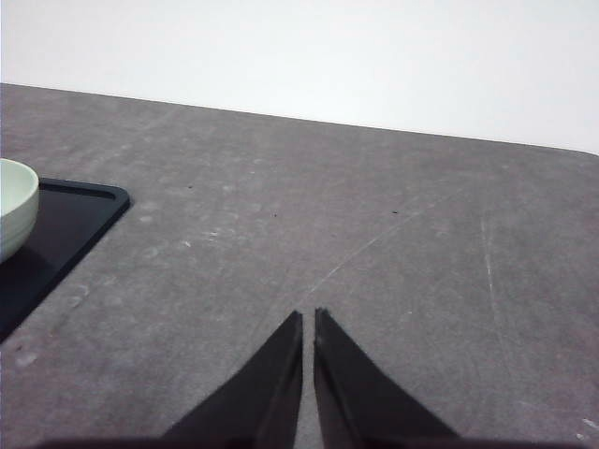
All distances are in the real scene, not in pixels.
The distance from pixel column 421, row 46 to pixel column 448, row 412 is 21.6 inches.
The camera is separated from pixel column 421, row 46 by 25.2 inches.
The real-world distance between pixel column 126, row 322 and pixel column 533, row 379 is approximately 10.8 inches.
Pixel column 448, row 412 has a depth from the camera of 10.0 inches.
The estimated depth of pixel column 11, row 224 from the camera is 11.2 inches.
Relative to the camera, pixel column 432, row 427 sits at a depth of 2.7 inches.
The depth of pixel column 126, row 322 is 11.4 inches.
